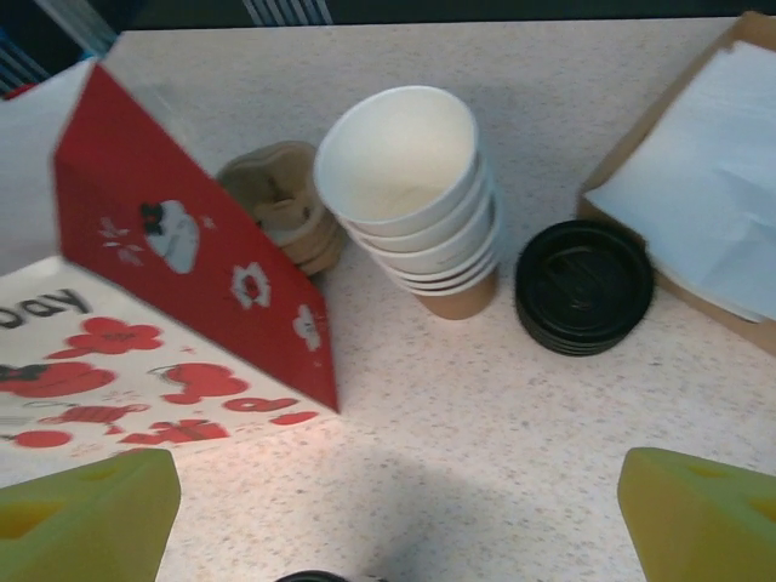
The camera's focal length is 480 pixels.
**Question:** I'd like the distance from the camera to the lid at (x=583, y=275).
[1] 15.8 cm
[2] 23.0 cm
[3] 48.4 cm
[4] 33.4 cm
**Answer:** 4

**Question:** vertical distance from gripper axis to the cup at (x=394, y=169) (tool frame)?
**Answer:** up: 1.4 cm

**Question:** Left or right: which way must the jaws travel to line up with the lid at (x=583, y=275)?
[1] right
[2] left
**Answer:** 1

**Question:** 30 cm forward along the gripper axis — would that still leave it short of the cup at (x=394, y=169)?
[1] Yes
[2] No
**Answer:** 2

